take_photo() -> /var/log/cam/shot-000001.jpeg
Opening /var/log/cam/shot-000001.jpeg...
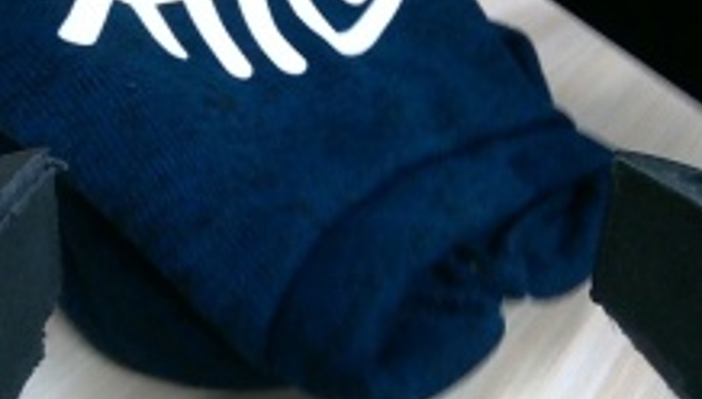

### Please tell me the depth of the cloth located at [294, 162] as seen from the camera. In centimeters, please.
17.9

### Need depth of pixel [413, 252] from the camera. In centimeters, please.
16.6

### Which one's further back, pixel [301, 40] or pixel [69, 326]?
pixel [301, 40]

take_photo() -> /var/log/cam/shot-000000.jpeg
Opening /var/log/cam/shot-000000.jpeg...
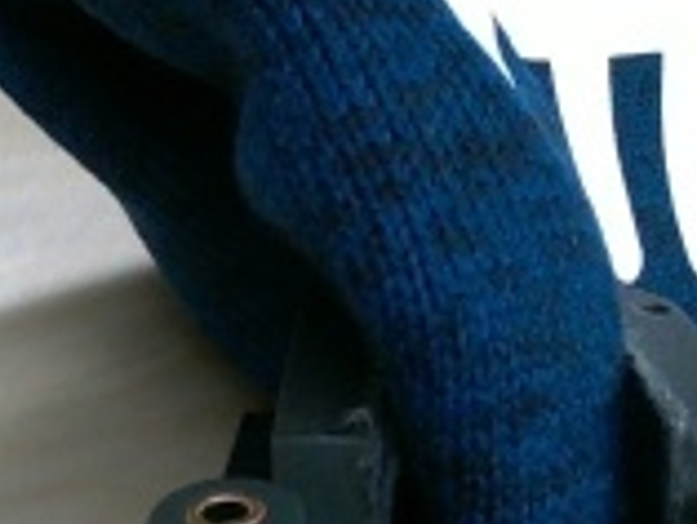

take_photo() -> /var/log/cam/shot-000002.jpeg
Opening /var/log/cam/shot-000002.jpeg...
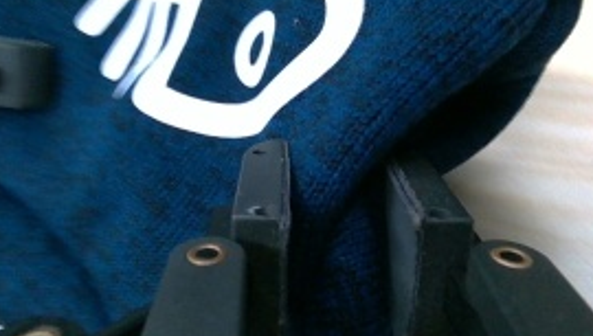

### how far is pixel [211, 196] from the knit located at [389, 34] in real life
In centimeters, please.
4.9

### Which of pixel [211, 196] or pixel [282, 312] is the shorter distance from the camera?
pixel [282, 312]

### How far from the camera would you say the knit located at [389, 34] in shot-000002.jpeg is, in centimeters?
8.9

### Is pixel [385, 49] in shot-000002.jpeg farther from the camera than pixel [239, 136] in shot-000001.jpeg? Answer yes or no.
no

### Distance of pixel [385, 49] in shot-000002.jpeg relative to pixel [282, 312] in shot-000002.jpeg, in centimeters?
5.0

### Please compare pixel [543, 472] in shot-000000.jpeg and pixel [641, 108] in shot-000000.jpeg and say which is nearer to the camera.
pixel [543, 472] in shot-000000.jpeg

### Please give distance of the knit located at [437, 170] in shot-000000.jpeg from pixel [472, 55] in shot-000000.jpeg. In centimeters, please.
1.2

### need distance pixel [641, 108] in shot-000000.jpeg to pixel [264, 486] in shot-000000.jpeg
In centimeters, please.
8.8

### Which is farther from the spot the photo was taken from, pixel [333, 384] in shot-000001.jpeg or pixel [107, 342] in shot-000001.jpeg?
pixel [107, 342] in shot-000001.jpeg

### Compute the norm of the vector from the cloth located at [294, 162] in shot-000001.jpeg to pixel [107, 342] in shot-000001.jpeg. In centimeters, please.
6.5

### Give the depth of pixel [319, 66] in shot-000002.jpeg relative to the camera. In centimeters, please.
9.6

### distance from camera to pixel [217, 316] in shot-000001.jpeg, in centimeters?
14.8

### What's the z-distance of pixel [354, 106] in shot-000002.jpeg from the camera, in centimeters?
8.8

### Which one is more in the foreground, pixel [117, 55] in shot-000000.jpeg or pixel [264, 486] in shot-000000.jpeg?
pixel [264, 486] in shot-000000.jpeg

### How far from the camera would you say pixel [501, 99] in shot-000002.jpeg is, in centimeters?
10.4

